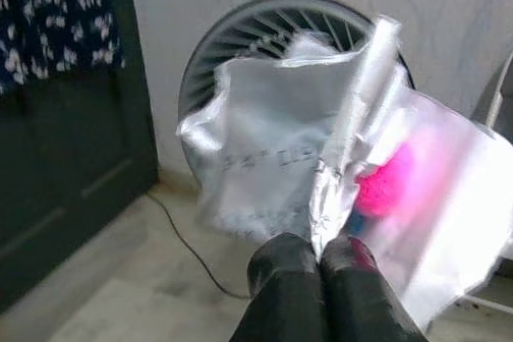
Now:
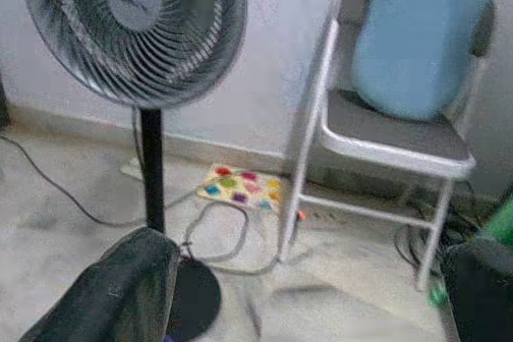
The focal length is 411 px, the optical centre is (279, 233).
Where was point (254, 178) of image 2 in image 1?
hidden
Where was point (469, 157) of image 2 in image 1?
out of view
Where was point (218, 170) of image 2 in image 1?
hidden
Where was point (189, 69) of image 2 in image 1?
hidden
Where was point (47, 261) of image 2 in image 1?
[175, 330]
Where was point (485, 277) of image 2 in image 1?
on the gripper
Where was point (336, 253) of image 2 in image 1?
out of view
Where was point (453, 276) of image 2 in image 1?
on the gripper
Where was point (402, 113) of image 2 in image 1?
out of view
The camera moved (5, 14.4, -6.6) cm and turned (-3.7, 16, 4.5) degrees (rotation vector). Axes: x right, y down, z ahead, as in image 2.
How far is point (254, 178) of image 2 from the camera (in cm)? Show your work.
Match in image 1: hidden, so can't triangulate
Estimated depth ≈ 138.6 cm
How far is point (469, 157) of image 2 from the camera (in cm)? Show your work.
Match in image 1: out of view, so can't triangulate
Estimated depth ≈ 93.3 cm
